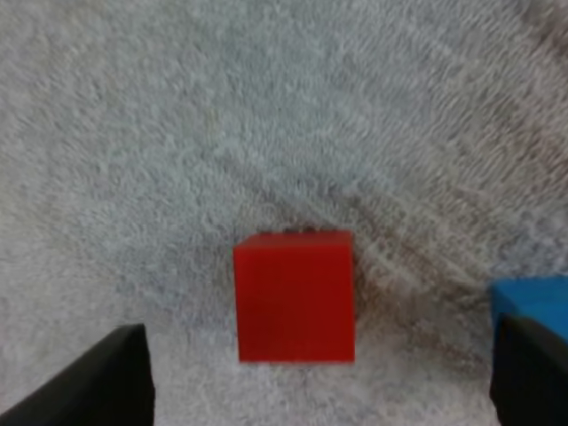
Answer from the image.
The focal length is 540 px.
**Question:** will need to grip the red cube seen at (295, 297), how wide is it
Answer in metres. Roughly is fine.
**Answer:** 0.04 metres.

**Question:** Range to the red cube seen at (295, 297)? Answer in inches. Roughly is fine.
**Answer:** 7 inches.

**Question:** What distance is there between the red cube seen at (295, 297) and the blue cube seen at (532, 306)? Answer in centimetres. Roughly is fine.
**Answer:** 8 centimetres.

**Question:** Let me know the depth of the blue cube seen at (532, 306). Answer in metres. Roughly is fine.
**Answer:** 0.18 metres.

